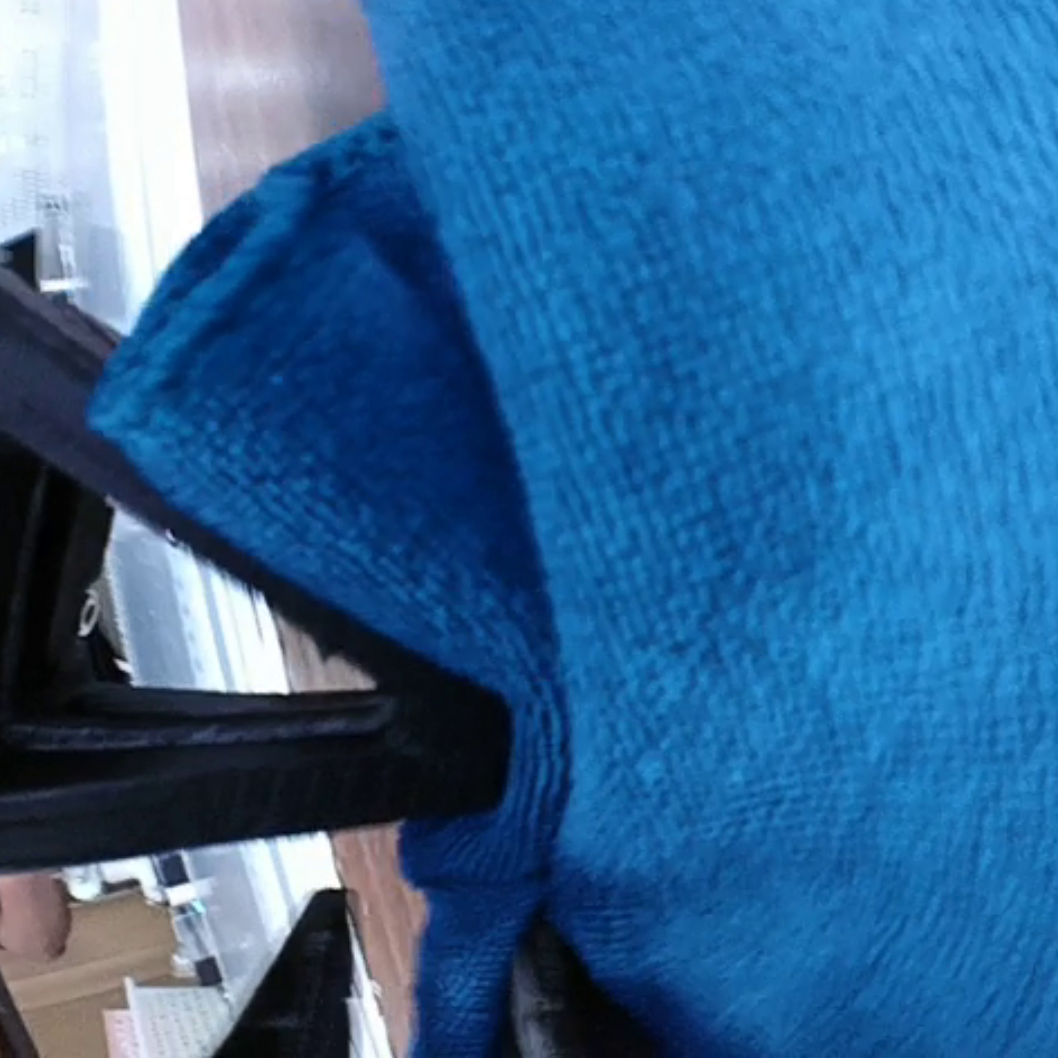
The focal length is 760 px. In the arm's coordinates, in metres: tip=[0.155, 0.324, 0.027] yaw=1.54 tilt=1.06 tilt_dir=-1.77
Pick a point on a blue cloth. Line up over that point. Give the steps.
Blue cloth: pixel (669, 375)
Where the gripper would land: (494, 896)
Error right in the picture: about 0.028 m
Error up in the picture: about 0.073 m
Picture right, in the arm's axes = (cos(yaw), sin(yaw)) = (cos(1.54), sin(1.54)) = (0.031, 1.000)
Picture up, in the arm's axes = (-sin(yaw), cos(yaw)) = (-1.000, 0.031)
Move = error right * picture right + error up * picture up = 0.028 * (0.031, 1.000) + 0.073 * (-1.000, 0.031) = (-0.072, 0.030) m
Target = tip + move = (0.155, 0.324) + (-0.072, 0.030) = (0.083, 0.354) m
Length of the move = sqrt((-0.072)^2 + 0.030^2) = 0.078 m
Lined up before moving (within 0.02 m)? 0.078 >= 0.02, so no
